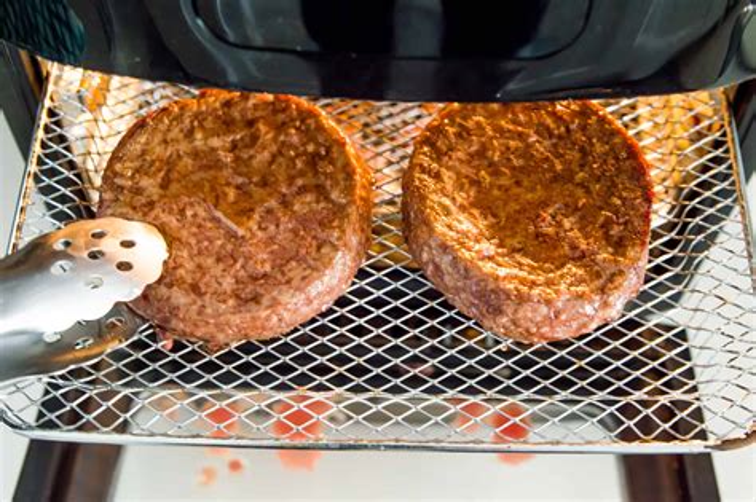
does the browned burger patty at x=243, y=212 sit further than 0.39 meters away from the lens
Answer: yes
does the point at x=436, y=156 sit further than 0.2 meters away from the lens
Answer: yes
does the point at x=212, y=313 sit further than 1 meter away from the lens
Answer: no
